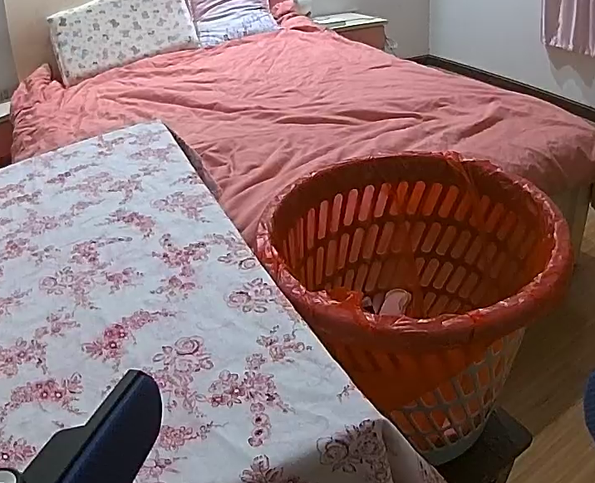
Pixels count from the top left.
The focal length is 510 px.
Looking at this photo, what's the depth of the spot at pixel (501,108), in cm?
About 128.4 centimeters
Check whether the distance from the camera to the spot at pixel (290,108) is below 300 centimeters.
Yes
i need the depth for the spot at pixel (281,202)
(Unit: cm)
About 49.2 centimeters
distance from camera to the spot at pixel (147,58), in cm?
About 217.1 centimeters
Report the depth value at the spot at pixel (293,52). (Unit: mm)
About 2045 millimeters
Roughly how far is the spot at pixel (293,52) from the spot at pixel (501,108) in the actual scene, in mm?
About 1044 millimeters
